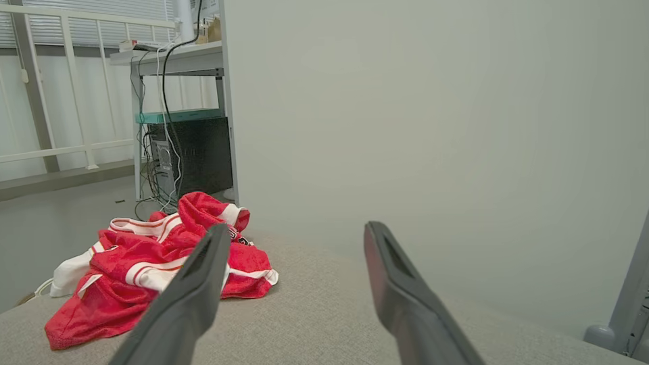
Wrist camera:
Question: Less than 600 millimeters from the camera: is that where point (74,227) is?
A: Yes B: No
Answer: B

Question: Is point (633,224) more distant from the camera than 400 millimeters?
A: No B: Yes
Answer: B

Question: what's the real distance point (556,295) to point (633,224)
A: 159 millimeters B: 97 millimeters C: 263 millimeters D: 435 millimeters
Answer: A

